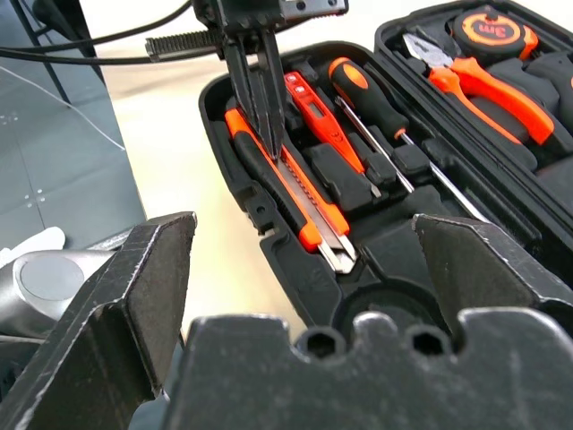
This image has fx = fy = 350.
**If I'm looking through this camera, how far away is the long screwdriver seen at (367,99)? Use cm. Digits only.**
25.5

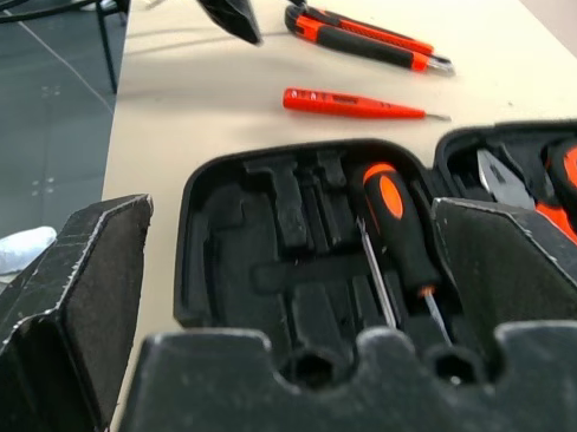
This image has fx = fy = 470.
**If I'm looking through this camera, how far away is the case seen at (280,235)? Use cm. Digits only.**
26.1

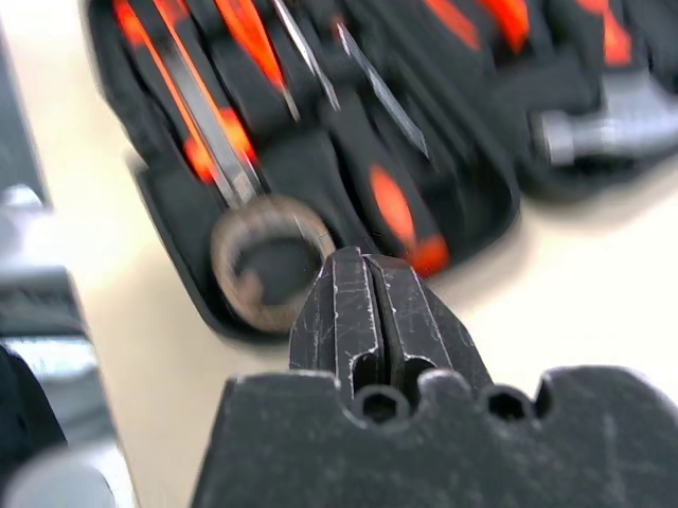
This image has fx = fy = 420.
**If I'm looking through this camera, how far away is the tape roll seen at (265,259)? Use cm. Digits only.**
17.8

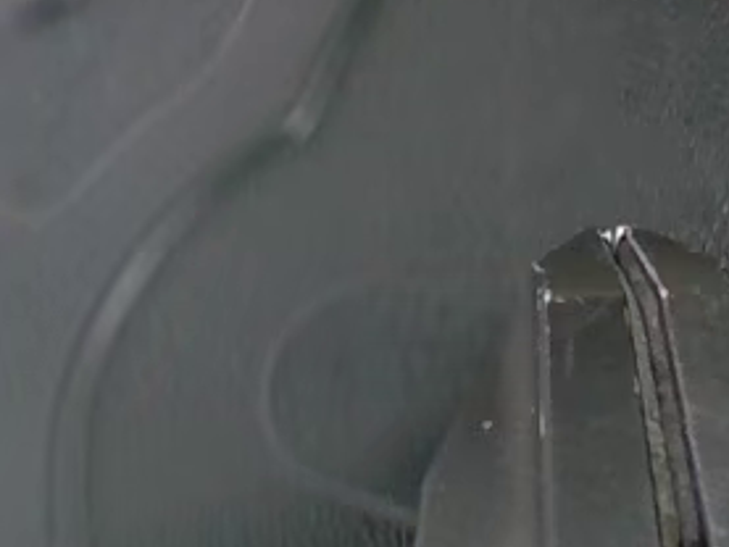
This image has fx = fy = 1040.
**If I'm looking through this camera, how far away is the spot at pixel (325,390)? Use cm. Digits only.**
11.4

